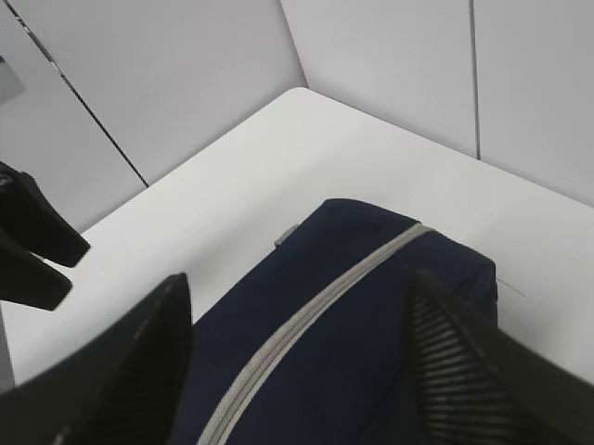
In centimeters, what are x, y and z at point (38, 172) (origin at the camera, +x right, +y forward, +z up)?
(-37.6, 66.2, 4.7)

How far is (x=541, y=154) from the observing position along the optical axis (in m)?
0.50

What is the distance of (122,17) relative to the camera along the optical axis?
633 millimetres

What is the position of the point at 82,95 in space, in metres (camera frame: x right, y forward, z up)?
(-0.307, 0.650, 0.155)

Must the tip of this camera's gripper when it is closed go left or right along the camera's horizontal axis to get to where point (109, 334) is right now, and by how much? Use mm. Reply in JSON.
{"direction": "left", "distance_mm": 35}

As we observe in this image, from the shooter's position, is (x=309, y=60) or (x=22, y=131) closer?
(x=22, y=131)

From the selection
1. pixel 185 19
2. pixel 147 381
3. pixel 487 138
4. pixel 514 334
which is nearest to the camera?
pixel 147 381

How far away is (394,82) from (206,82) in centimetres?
31.0

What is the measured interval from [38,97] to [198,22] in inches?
9.92

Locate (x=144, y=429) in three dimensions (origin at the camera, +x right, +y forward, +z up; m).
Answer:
(-0.029, 0.086, -0.042)

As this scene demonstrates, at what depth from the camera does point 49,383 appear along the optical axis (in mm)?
71

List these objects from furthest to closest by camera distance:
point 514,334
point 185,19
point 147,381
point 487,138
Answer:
point 185,19 → point 487,138 → point 514,334 → point 147,381

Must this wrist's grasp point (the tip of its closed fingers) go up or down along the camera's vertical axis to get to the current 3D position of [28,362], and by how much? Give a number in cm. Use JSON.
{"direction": "down", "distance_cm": 17.9}

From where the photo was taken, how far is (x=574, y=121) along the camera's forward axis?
1.445 feet

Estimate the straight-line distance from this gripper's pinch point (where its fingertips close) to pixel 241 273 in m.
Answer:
0.47

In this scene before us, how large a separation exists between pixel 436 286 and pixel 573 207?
463 mm

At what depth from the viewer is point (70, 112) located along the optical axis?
0.65 meters

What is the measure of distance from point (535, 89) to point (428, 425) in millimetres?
441

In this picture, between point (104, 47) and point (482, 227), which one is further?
point (104, 47)

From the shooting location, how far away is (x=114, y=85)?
0.67 m

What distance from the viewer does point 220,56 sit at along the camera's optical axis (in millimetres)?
747

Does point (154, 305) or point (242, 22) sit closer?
point (154, 305)

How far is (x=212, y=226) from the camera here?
661 mm

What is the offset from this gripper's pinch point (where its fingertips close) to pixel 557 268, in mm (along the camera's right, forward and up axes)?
(253, 327, -36)

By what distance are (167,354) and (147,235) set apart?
63.2cm

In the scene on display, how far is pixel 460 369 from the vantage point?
0.271 feet

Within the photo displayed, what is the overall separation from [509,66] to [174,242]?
1.590 ft
